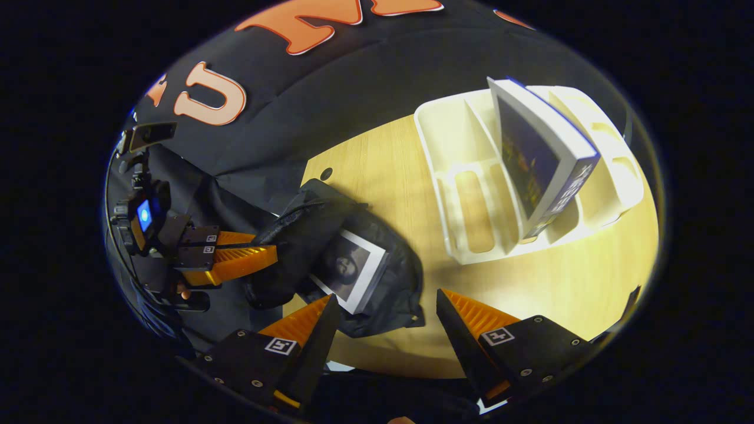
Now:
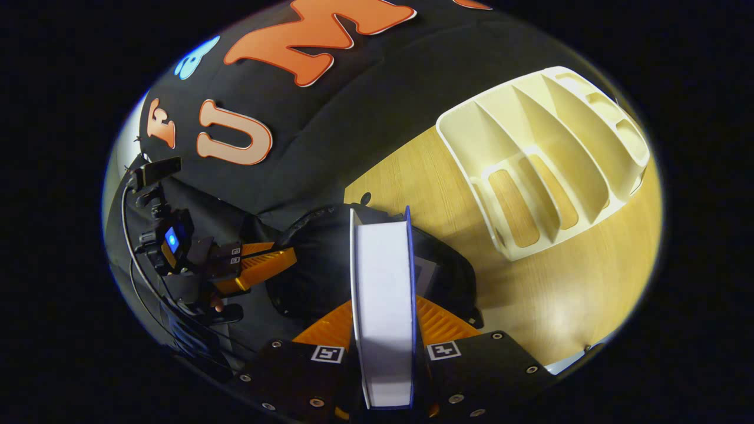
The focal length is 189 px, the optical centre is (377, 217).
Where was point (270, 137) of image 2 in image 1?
[244, 100]
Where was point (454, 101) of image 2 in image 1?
[442, 95]
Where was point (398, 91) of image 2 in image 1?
[388, 72]
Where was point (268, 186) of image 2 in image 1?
[232, 150]
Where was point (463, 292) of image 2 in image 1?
[409, 288]
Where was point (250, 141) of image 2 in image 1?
[223, 102]
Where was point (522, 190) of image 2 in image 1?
[487, 196]
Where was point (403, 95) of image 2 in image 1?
[392, 77]
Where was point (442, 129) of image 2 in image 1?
[420, 118]
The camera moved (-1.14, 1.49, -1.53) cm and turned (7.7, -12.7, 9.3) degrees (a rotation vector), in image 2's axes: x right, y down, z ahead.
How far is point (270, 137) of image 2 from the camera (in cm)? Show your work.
In image 1: (244, 100)
Lens distortion: too large to triangulate
Depth ≈ 46.2 cm
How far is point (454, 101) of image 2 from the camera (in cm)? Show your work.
In image 1: (442, 95)
Lens distortion: too large to triangulate
Depth ≈ 43.1 cm
